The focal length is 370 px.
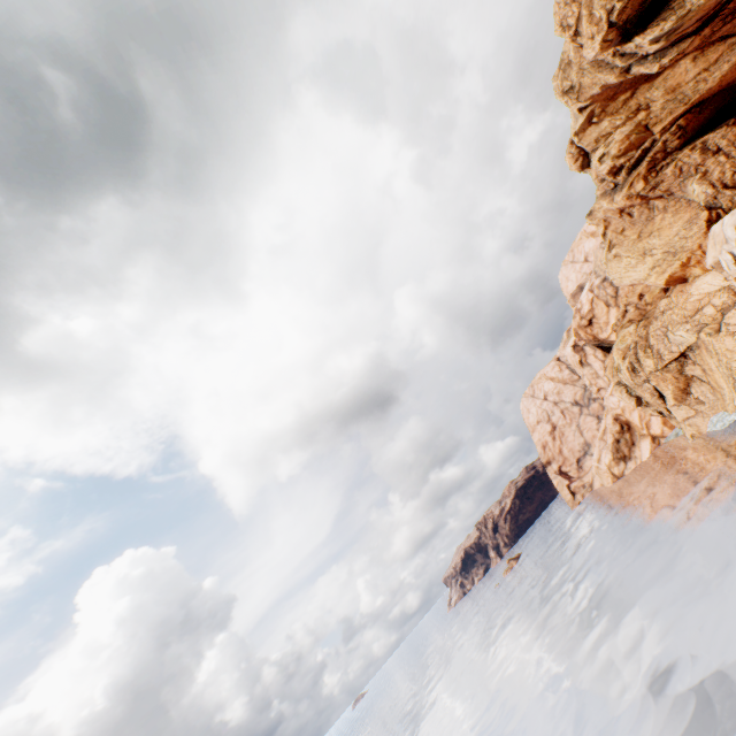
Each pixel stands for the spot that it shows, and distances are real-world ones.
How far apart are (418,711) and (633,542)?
198ft

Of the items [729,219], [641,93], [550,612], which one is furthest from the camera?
[550,612]

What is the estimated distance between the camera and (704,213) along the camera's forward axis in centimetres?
4156

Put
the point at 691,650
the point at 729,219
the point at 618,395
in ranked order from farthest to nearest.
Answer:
the point at 618,395 → the point at 729,219 → the point at 691,650

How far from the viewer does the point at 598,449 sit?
74.8 m

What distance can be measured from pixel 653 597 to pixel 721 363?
29.7 metres

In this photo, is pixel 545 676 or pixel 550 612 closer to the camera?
pixel 545 676

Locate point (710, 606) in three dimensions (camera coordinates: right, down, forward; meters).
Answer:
(20.63, 14.39, 22.19)

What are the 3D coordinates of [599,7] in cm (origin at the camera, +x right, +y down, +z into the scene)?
(1508, -2347, 2395)

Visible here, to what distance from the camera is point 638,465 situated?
2530 inches

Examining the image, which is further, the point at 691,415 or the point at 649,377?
the point at 649,377

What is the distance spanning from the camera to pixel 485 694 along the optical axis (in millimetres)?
45219

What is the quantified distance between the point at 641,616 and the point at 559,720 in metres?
9.74

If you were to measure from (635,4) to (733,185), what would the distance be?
87.6 feet

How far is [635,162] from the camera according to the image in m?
40.8

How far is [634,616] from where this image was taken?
2880cm

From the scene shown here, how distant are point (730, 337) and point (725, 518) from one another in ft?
80.3

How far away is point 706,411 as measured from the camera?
4684 centimetres

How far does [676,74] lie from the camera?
104 ft

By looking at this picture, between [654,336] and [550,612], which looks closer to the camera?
[550,612]

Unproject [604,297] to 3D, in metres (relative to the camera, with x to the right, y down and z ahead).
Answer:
(45.96, -13.75, 71.56)

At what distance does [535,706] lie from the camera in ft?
105

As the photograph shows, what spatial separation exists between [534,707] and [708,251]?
49131 mm
